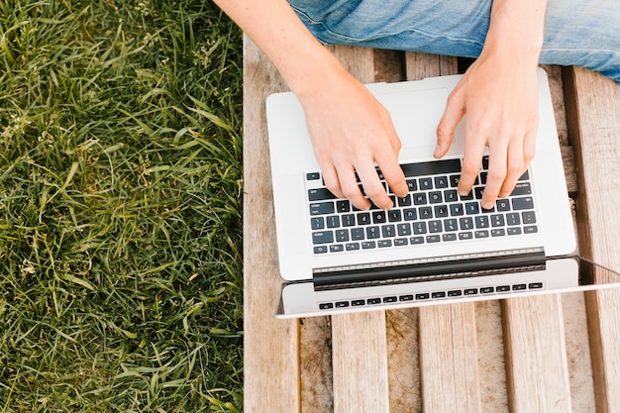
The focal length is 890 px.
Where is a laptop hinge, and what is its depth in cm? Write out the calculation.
Location: (430, 269)
Endpoints: (313, 279), (545, 258)
Span in pixels = sqrt((545 - 313)^2 + (279 - 258)^2) = 233 px
True span ≈ 28.1 cm
Depth = focal length * true span / span in pixels = 890 * 28.1 / 233 = 107.3 cm
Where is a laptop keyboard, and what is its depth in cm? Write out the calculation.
Location: (419, 212)
Endpoints: (310, 220), (534, 204)
Span in pixels = sqrt((534 - 310)^2 + (220 - 204)^2) = 225 px
True span ≈ 27.3 cm
Depth = focal length * true span / span in pixels = 890 * 27.3 / 225 = 108.0 cm
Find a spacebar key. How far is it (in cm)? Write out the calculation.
Location: (431, 167)
Endpoints: (402, 170), (460, 164)
Span in pixels = sqrt((460 - 402)^2 + (170 - 164)^2) = 58 px
True span ≈ 7.1 cm
Depth = focal length * true span / span in pixels = 890 * 7.1 / 58 = 108.9 cm
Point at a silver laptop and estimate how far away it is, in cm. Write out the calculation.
Location: (418, 221)
Endpoints: (275, 215), (569, 218)
Span in pixels = sqrt((569 - 275)^2 + (218 - 215)^2) = 294 px
True span ≈ 35.7 cm
Depth = focal length * true span / span in pixels = 890 * 35.7 / 294 = 108.1 cm
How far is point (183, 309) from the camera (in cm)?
130.4
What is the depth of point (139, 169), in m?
1.348
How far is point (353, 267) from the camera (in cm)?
107.6
